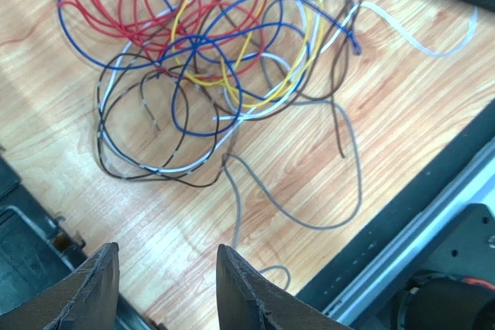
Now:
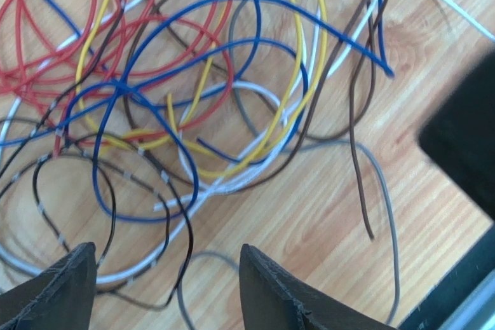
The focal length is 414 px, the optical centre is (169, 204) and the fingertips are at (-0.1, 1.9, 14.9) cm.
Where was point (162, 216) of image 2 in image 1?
[212, 132]
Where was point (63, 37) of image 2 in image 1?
[160, 10]
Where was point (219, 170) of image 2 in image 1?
[252, 104]
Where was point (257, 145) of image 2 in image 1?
[275, 91]
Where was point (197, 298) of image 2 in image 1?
[229, 192]
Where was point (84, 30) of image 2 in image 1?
[176, 7]
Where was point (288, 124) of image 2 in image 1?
[294, 81]
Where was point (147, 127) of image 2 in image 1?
[205, 74]
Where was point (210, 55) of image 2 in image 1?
[251, 31]
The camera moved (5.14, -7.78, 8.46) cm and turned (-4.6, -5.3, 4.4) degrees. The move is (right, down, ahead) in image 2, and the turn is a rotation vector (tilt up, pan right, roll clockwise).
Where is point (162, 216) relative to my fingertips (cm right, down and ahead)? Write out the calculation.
Match in image 1: (212, 132)
Lens distortion: small
Without the rotation = (212, 132) rotated by (4.6, 5.3, -4.4) degrees = (245, 91)
Disparity in y = 91 - 216 = -125 px
Pixels from centre = 91 - 204 = -113 px
Depth = (focal length * move down - pixels from centre * move ahead) / disparity = (414 * (-7.78) - (-113) * 8.46) / (-125) = (-3220.92 - (-955.98)) / (-125) = -2264.94 / (-125) = 18.1 cm
Right of the camera = (x - centre x) * depth / focal length = (162 - 169) * 18.1 / 414 = -0.3 cm
Down from the camera = (y - centre y) * depth / focal length = (216 - 204) * 18.1 / 414 = 0.5 cm
From the fingertips = (right, down, depth) - fingertips = (-0.3, 0.5, 18.1) - (-0.1, 1.9, 14.9) = (-0.2, -1.4, 3.2) cm
Would the fingertips close on that exact spot? no
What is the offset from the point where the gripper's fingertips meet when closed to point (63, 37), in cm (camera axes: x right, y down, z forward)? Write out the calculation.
Match in image 1: (160, 10)
Lens distortion: small
Without the rotation = (160, 10) rotated by (4.6, 5.3, -4.4) degrees = (182, -32)
Disparity in x = 182 - 63 = 119 px
Pixels from centre = 182 - 169 = 13 px
Depth = (focal length * move right - pixels from centre * move ahead) / disparity = (414 * 5.14 - 13 * 8.46) / 119 = (2127.96 - 109.98) / 119 = 2017.98 / 119 = 17.0 cm
Right of the camera = (x - centre x) * depth / focal length = (63 - 169) * 17.0 / 414 = -4.4 cm
Down from the camera = (y - centre y) * depth / focal length = (37 - 204) * 17.0 / 414 = -6.9 cm
From the fingertips = (right, down, depth) - fingertips = (-4.4, -6.9, 17.0) - (-0.1, 1.9, 14.9) = (-4.3, -8.8, 2.1) cm
Would the fingertips close on that exact spot? no
